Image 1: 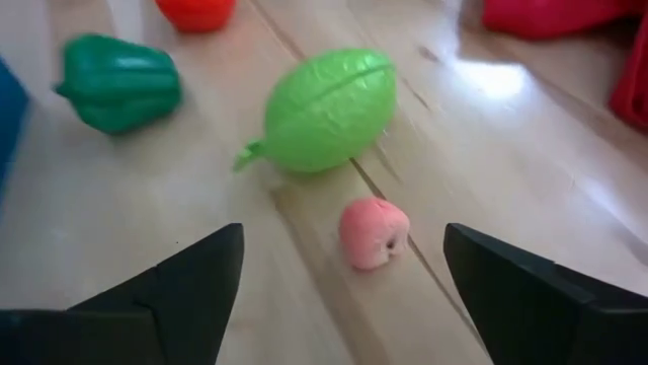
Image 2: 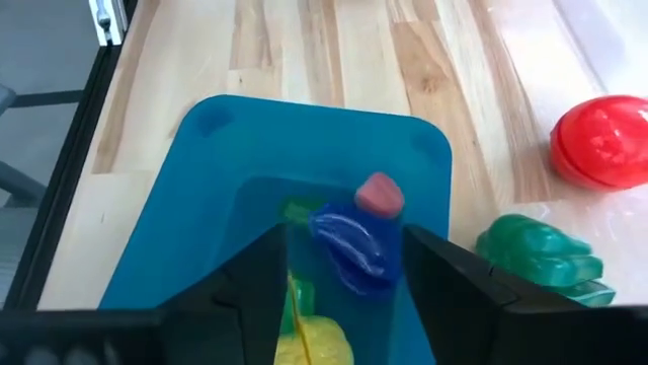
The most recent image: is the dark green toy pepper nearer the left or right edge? Right.
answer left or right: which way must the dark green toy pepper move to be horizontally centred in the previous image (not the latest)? Right.
